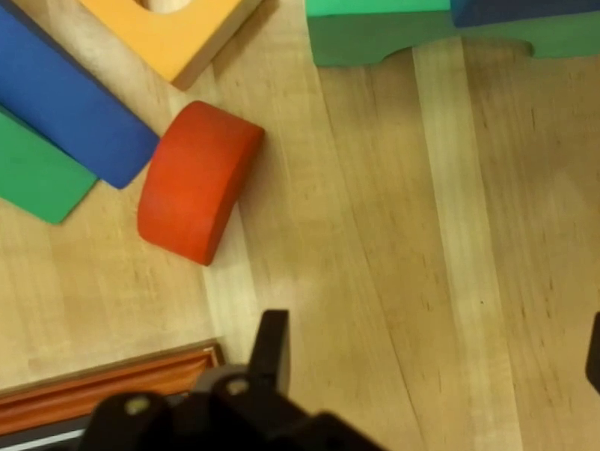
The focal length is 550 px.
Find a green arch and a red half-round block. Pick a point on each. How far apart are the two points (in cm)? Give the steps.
Green arch: at (376, 37), depth ≈ 24.2 cm
Red half-round block: at (197, 180), depth ≈ 25.7 cm
Difference in the image plane ≈ 10.3 cm
Depth difference = 25.7 - 24.2 = 1.5 cm
Total distance = √(difference in the image plane² + depth difference²) = √(10.3² + 1.5²) = 10.4 cm
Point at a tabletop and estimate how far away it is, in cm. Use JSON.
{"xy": [384, 262], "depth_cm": 30.1}
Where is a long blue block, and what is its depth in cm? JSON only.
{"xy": [40, 82], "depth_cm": 25.8}
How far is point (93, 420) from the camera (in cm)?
10.2
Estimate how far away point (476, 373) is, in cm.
30.7
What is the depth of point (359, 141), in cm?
29.4
